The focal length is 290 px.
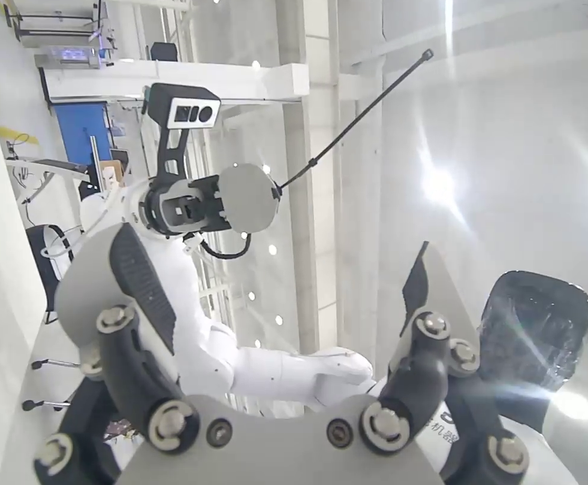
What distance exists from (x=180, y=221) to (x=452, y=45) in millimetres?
3928

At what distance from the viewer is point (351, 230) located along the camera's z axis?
4827mm

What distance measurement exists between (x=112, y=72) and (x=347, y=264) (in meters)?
4.616

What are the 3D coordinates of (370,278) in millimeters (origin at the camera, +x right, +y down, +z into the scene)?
(1229, 575, 4715)

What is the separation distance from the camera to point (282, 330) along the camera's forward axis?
6225 millimetres

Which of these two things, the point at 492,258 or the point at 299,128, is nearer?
the point at 492,258

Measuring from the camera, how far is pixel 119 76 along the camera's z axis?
3.657 meters

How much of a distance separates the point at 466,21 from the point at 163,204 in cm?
391.3

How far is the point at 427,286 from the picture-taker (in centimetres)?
10.0

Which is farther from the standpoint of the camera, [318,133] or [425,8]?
[318,133]

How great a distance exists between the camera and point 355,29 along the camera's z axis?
157.59 inches

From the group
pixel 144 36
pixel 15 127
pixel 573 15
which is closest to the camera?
pixel 573 15

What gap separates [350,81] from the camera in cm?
426.9

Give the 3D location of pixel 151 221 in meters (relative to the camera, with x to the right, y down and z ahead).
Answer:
(-0.148, -0.022, 0.289)

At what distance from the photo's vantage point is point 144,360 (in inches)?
2.87

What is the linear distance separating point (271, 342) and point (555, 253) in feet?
16.655

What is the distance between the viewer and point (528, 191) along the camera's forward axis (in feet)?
9.286

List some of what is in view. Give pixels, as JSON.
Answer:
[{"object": "zip tie", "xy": [365, 112]}]
